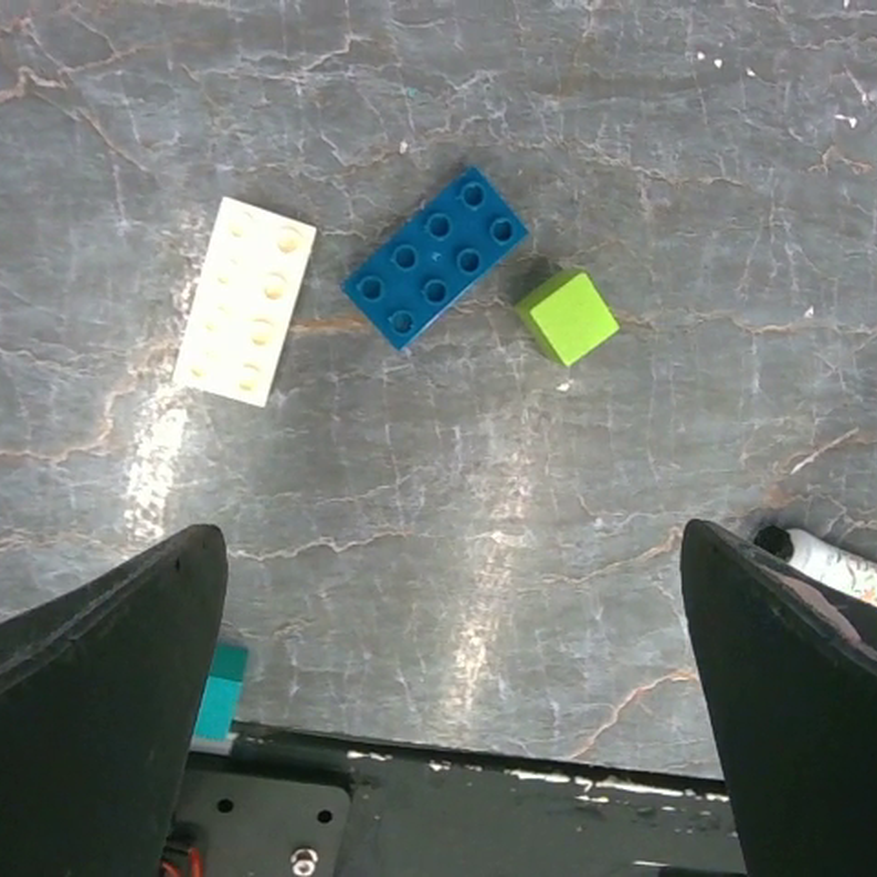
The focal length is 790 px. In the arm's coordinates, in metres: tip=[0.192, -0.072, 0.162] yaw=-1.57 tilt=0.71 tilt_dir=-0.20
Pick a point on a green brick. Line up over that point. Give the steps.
Green brick: pixel (569, 318)
Going straight down, the gripper lands at: (383, 416)
Offset right in the image ≈ 0.063 m
Offset up in the image ≈ 0.036 m
Image right, in the arm's axes = (cos(yaw), sin(yaw)) = (cos(-1.57), sin(-1.57)) = (0.001, -1.000)
Image up, in the arm's axes = (-sin(yaw), cos(yaw)) = (1.000, 0.001)
Move = offset right · image right + offset up · image up = 0.063 · (0.001, -1.000) + 0.036 · (1.000, 0.001) = (0.036, -0.063) m
New position = tip + move = (0.192, -0.072) + (0.036, -0.063) = (0.228, -0.135) m
Length of the move = √(0.036² + (-0.063)²) = 0.073 m
Already lined up (within 0.02 m)? 0.073 ≥ 0.02, so no
